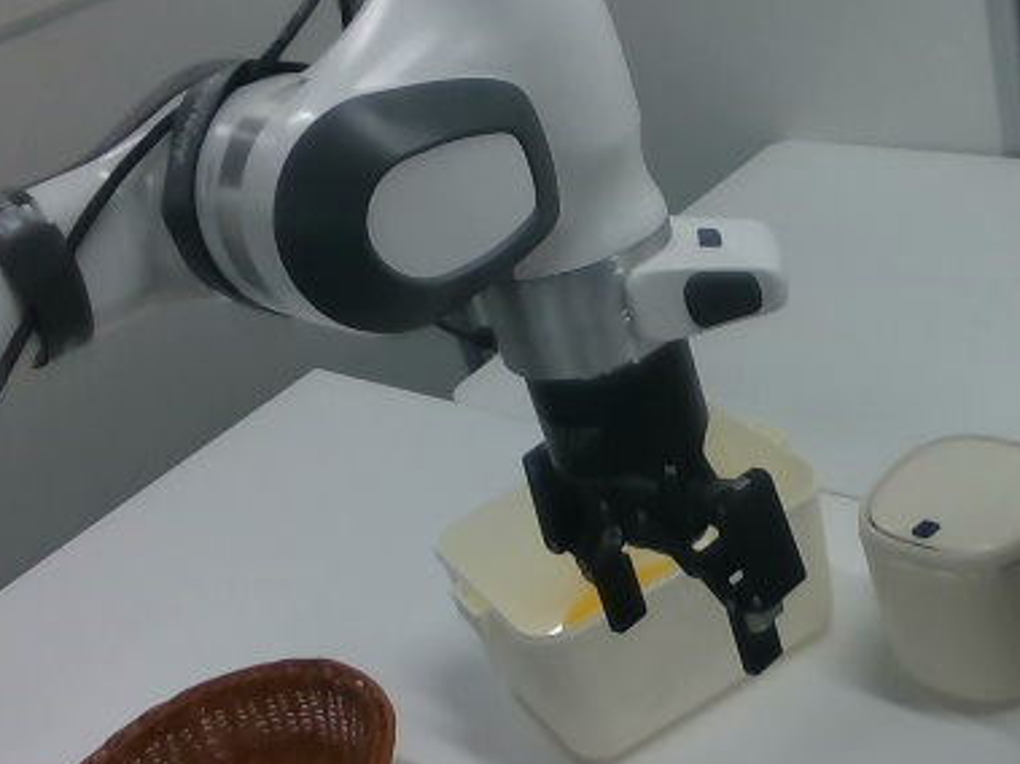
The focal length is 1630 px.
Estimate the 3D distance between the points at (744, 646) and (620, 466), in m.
0.11
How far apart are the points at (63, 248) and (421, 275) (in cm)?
14.8
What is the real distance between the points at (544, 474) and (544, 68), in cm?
22.6
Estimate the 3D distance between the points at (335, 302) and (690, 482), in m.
0.19
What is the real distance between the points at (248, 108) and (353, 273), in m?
0.08
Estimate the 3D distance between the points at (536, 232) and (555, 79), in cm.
5.9
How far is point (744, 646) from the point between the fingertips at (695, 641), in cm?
5.1
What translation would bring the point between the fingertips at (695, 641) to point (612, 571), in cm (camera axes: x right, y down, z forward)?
-4.2, -3.3, 1.2
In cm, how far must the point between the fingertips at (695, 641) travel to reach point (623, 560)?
5.5
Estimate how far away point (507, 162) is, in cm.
60.8
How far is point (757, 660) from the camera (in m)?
0.76
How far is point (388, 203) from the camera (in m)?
0.58
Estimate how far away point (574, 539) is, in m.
0.81
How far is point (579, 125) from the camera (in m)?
0.64
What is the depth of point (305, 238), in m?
0.58
